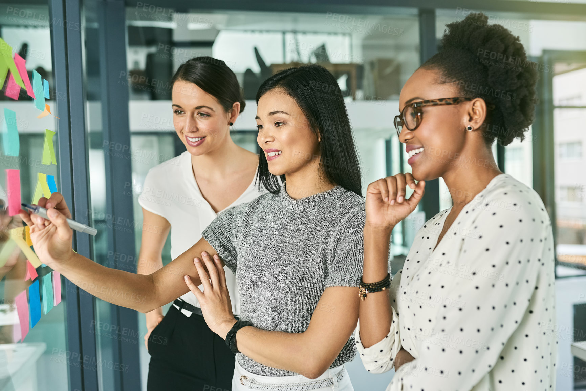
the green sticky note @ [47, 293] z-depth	0.978 meters.
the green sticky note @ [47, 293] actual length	0.072 meters.
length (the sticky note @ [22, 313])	0.071 meters.
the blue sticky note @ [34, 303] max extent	0.077 meters.
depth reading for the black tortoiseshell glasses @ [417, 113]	0.810 meters.
